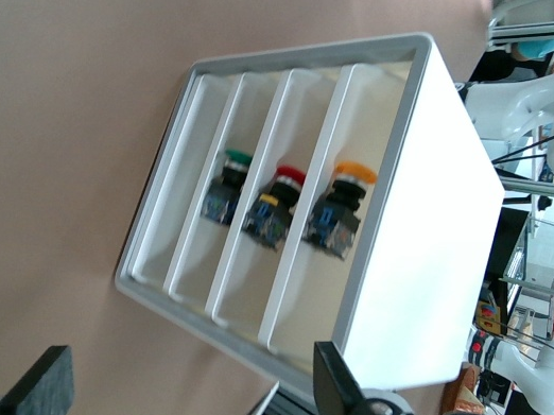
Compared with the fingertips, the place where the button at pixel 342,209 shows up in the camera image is higher.
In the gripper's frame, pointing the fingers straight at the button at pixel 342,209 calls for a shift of 11.0 centimetres right and 3.7 centimetres up.
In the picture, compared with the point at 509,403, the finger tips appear higher.
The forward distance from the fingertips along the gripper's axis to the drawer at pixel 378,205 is 13.3 centimetres.
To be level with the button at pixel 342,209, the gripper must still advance 17.8 centimetres.
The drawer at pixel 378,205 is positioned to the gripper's right.
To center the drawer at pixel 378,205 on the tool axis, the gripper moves 12.2 centimetres right and 4.6 centimetres up.
